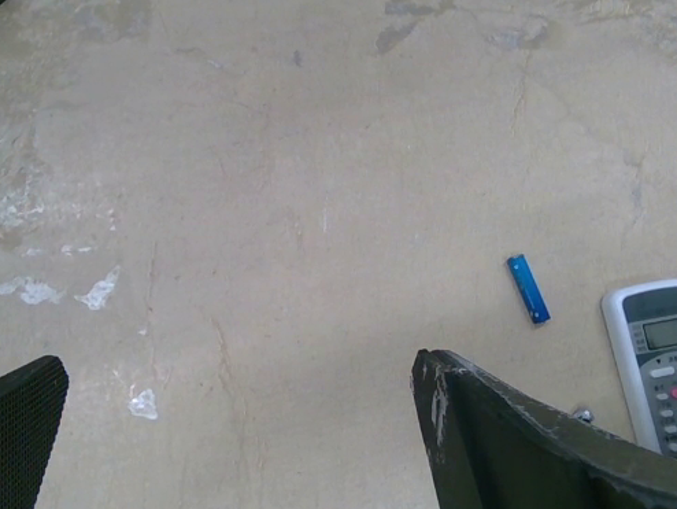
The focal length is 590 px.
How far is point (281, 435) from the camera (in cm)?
33.9
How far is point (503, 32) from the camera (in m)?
0.39
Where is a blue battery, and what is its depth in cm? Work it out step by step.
Position in the image: (518, 265)
Edge pixels: (514, 257), (543, 323)
Apparent span = √((543 - 514)² + (323 - 257)²) = 72 px
Physical span ≈ 4.3 cm
Distance = focal length × physical span / apparent span = 590 × 4.3 / 72 = 35.2 cm
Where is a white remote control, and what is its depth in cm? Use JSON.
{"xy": [663, 354], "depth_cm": 34.4}
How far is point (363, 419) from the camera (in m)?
0.34
